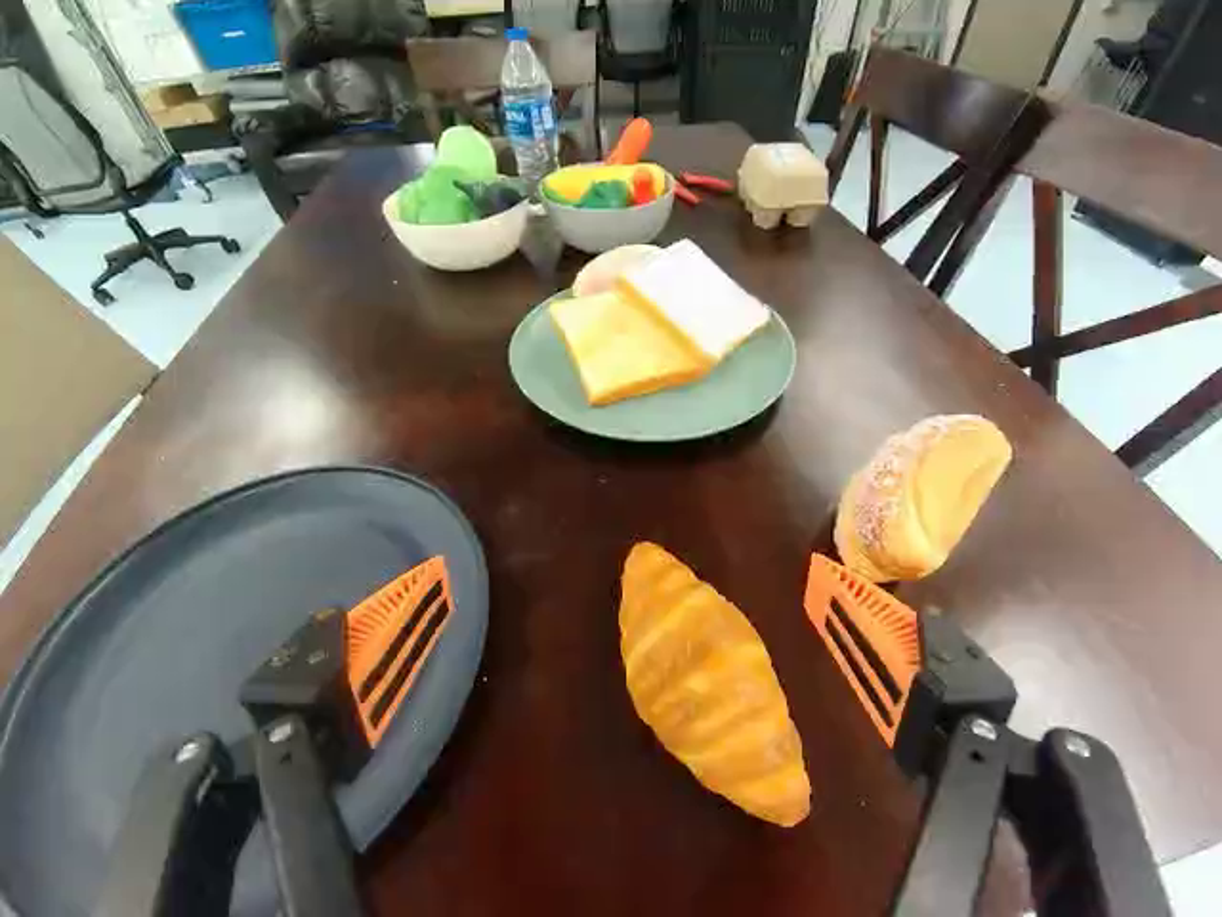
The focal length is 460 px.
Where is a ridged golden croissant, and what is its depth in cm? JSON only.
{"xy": [707, 692], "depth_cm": 19.5}
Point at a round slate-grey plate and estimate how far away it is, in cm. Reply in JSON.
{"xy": [142, 663], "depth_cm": 24.2}
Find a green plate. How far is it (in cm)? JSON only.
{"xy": [753, 377], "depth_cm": 38.9}
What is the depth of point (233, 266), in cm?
220.1
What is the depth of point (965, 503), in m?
0.25
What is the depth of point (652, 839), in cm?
19.6
